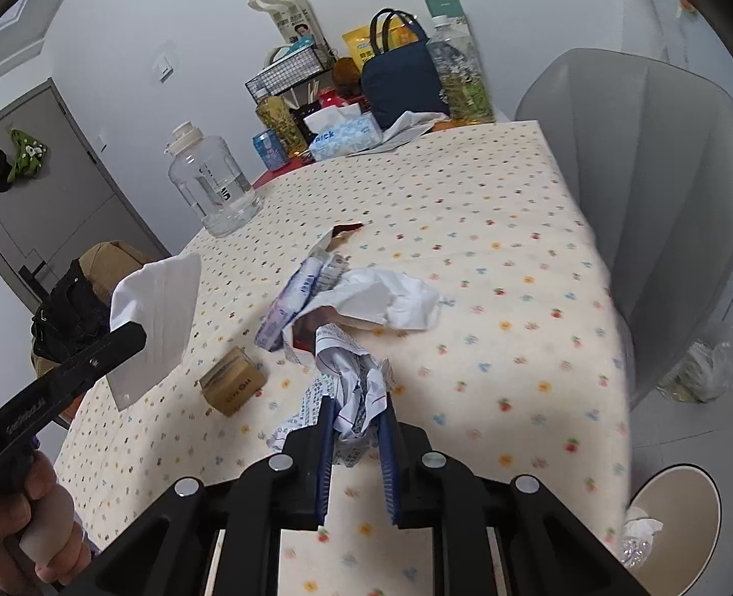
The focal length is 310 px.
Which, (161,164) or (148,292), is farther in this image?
(161,164)

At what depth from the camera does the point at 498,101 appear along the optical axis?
0.76m

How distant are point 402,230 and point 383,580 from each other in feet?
0.95

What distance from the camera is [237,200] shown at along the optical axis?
498 millimetres

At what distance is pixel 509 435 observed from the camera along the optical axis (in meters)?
0.14

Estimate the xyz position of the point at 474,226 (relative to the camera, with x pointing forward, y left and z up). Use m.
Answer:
(0.273, -0.100, 0.068)

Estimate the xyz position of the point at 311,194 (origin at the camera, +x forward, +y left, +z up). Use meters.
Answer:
(0.489, 0.088, 0.171)

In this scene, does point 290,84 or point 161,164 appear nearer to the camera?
point 290,84

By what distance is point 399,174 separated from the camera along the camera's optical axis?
421 mm

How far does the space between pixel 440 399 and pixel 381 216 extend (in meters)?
0.23

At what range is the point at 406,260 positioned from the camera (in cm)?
27.2

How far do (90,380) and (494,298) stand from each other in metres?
0.26

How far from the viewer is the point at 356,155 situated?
1.787 feet

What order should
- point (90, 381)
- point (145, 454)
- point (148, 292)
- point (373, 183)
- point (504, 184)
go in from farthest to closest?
point (373, 183)
point (504, 184)
point (145, 454)
point (148, 292)
point (90, 381)

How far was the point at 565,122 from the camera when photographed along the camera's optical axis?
1.337 feet

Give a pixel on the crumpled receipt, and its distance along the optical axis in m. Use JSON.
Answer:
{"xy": [353, 381], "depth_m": 0.114}

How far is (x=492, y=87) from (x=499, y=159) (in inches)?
25.02

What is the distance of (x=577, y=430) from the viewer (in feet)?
0.41
